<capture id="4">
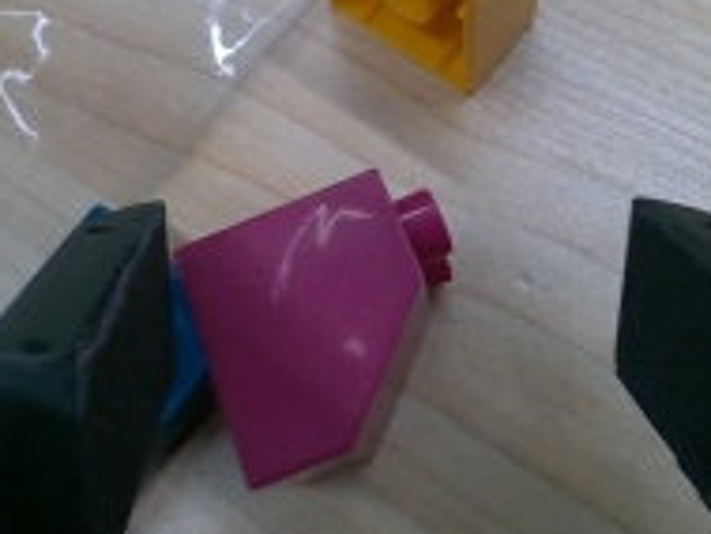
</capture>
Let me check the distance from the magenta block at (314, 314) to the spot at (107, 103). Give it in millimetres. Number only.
70
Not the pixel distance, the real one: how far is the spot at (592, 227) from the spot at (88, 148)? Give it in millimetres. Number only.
88
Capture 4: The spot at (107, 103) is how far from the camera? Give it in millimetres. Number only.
146
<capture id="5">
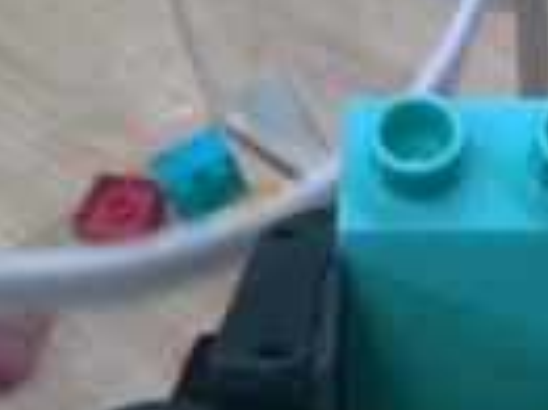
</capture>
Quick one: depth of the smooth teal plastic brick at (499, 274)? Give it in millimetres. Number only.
87
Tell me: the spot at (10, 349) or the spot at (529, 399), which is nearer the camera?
spot at (529, 399)
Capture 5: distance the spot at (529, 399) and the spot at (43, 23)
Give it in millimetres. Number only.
495
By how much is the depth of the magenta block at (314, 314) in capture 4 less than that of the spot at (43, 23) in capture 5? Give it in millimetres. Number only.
441
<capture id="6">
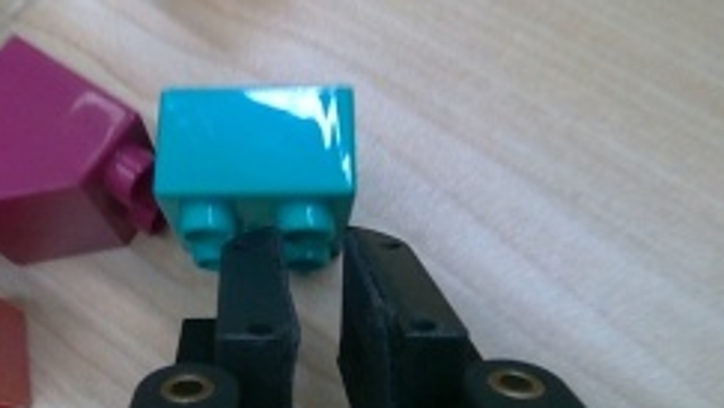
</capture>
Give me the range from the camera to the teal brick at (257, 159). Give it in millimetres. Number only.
103
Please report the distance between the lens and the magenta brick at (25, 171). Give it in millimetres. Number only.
96
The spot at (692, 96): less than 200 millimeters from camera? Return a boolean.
true
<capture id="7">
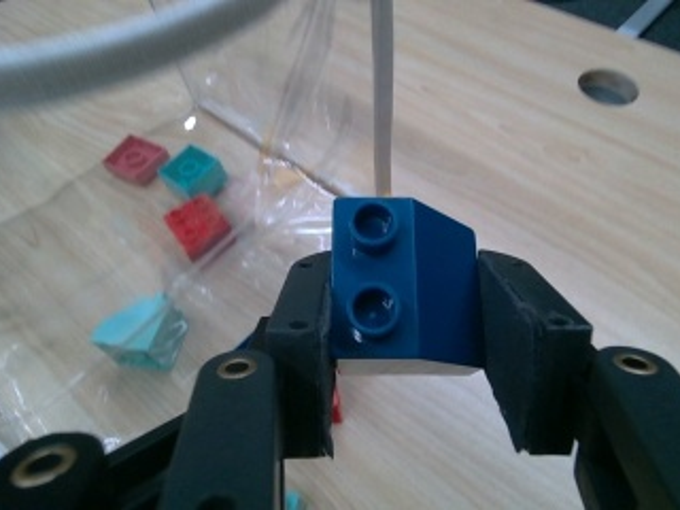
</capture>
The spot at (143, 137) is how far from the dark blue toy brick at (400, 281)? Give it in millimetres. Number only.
339
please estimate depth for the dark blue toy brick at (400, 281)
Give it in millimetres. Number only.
89
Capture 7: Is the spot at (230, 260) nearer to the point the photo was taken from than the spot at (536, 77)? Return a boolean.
true
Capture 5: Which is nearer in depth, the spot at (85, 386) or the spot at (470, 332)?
spot at (470, 332)
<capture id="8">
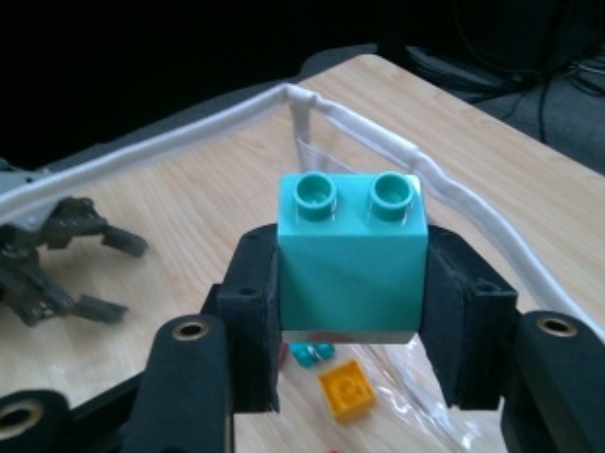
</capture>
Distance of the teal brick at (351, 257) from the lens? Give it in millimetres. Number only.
89
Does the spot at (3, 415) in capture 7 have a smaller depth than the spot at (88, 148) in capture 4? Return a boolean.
false
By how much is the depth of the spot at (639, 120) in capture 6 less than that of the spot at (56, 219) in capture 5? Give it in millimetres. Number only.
277
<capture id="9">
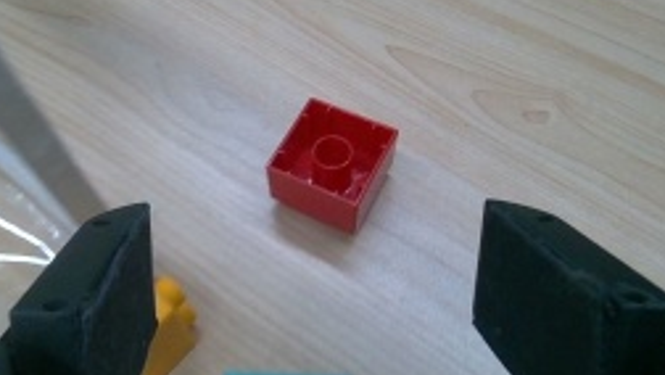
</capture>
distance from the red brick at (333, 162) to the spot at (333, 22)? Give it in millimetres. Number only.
77
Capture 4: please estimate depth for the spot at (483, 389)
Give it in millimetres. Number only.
127
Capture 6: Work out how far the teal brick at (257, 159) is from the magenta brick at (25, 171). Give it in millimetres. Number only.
37
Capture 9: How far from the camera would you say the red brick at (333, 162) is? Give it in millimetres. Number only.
192
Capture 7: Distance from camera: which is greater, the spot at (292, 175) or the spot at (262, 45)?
spot at (262, 45)
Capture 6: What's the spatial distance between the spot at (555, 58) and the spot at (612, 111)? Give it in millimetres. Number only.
17
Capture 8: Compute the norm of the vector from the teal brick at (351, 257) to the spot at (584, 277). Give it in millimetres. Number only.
361
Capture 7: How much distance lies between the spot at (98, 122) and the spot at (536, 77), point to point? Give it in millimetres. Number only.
366
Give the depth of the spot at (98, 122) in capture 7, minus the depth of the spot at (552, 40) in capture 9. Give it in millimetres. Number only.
145
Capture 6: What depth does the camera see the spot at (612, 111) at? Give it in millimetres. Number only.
147
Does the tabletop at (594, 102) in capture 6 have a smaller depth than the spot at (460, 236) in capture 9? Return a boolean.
true
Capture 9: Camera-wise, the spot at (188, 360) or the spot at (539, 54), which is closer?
spot at (188, 360)
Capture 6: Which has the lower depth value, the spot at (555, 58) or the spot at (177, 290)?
spot at (177, 290)
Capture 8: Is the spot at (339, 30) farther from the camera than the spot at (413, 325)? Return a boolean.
true
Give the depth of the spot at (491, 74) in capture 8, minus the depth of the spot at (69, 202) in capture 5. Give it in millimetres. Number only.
1226
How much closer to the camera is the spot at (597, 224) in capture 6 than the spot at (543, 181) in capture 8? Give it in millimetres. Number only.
301
